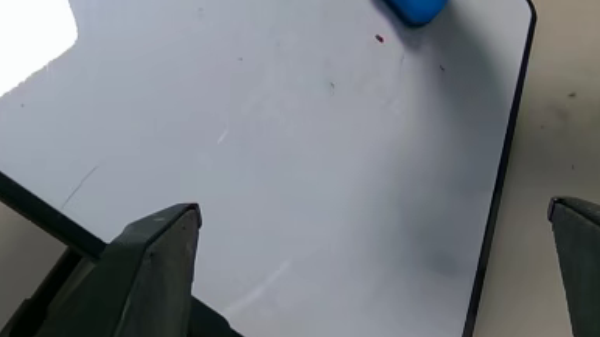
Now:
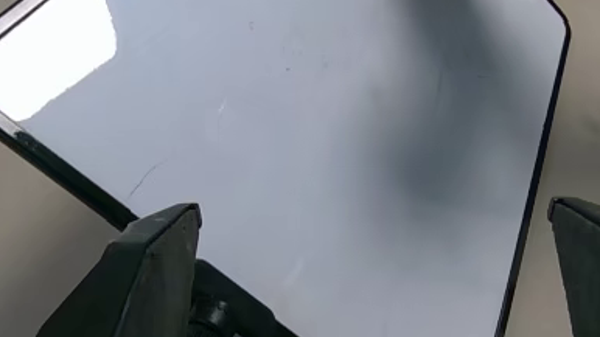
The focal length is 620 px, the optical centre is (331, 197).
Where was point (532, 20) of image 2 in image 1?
[497, 4]
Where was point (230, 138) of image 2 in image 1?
[179, 136]
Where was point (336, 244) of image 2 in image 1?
[295, 245]
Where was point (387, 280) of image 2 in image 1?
[350, 280]
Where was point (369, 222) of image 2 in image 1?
[330, 220]
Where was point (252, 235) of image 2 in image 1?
[204, 238]
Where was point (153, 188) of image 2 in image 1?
[93, 192]
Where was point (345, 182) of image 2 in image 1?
[305, 178]
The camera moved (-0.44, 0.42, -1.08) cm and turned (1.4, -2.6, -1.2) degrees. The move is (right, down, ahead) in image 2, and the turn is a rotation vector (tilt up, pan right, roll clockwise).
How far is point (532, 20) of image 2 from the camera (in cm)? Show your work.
Same point in image 1: (497, 4)
Lens distortion: small
Without the rotation = (497, 4) rotated by (-1.4, 2.6, 1.2) degrees = (530, 22)
Parallax in x = 530 - 532 = -2 px, too small to triangulate
Depth ~ 35.5 cm
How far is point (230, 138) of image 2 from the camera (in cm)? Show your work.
Same point in image 1: (179, 136)
Lens distortion: small
Without the rotation = (179, 136) rotated by (-1.4, 2.6, 1.2) degrees = (210, 149)
Parallax in x = 210 - 230 = -20 px
Pixels from centre = 210 - 331 = -121 px
Depth = (focal length * move right - pixels from centre * move ahead) / parallax = (620 * (-0.44) - (-121) * (-1.08)) / (-20) = (-272.8 - 130.68) / (-20) = -403.48 / (-20) = 20.2 cm
